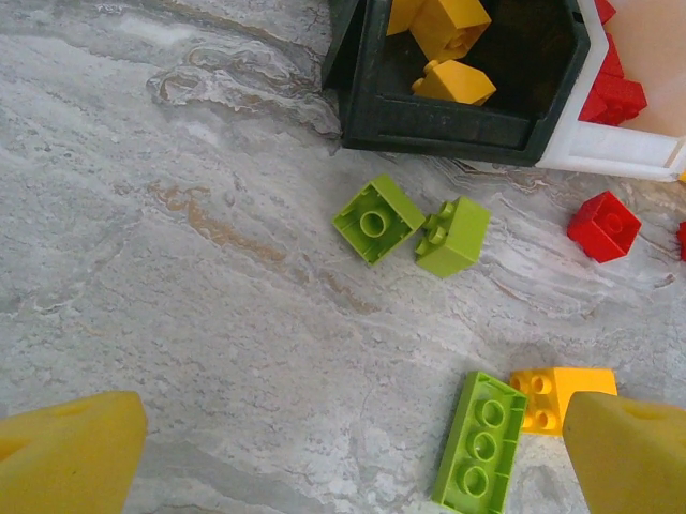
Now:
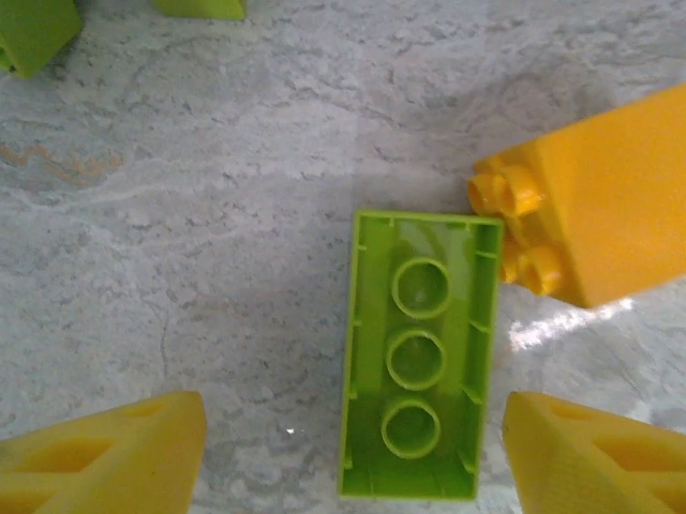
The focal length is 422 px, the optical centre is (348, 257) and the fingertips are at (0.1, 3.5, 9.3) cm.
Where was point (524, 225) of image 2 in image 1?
[536, 401]
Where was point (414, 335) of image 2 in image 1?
[486, 434]
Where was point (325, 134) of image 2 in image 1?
[460, 335]
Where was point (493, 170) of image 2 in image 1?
[526, 376]
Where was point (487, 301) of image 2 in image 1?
[516, 430]
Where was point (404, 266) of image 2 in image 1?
[488, 401]
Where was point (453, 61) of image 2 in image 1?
[511, 328]
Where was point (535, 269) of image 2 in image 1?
[545, 415]
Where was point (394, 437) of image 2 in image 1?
[466, 485]
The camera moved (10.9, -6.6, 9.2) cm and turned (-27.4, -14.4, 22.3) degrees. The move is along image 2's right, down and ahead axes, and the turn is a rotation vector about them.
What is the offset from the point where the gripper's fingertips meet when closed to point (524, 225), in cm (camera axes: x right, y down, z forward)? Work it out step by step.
In image 1: (536, 401)
Lens distortion: small
Without the rotation = (536, 401) rotated by (27.4, 14.4, -22.3) degrees = (688, 85)
Shift in x = 688 - 524 = 164 px
Pixels from centre = 688 - 348 = 340 px
Depth = (focal length * move right - pixels from centre * move ahead) / shift = (422 * 10.9 - 340 * 9.2) / 164 = (4599.8 - 3128) / 164 = 1471.8 / 164 = 9.0 cm
Right of the camera = (x - centre x) * depth / focal length = (524 - 348) * 9.0 / 422 = 3.8 cm
Down from the camera = (y - centre y) * depth / focal length = (225 - 257) * 9.0 / 422 = -0.7 cm
From the fingertips = (right, down, depth) - fingertips = (3.8, -0.7, 9.0) - (0.1, 3.5, 9.3) = (3.7, -4.2, -0.3) cm
Would the fingertips close on that exact spot? no
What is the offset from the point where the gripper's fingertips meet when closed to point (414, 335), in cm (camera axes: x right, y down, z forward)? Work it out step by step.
In image 1: (486, 434)
Lens distortion: small
Without the rotation = (486, 434) rotated by (27.4, 14.4, -22.3) degrees = (629, 144)
Shift in x = 629 - 414 = 215 px
Pixels from centre = 629 - 348 = 281 px
Depth = (focal length * move right - pixels from centre * move ahead) / shift = (422 * 10.9 - 281 * 9.2) / 215 = (4599.8 - 2585.2) / 215 = 2014.6 / 215 = 9.4 cm
Right of the camera = (x - centre x) * depth / focal length = (414 - 348) * 9.4 / 422 = 1.5 cm
Down from the camera = (y - centre y) * depth / focal length = (335 - 257) * 9.4 / 422 = 1.7 cm
From the fingertips = (right, down, depth) - fingertips = (1.5, 1.7, 9.4) - (0.1, 3.5, 9.3) = (1.4, -1.8, 0.1) cm
Would the fingertips close on that exact spot? maybe
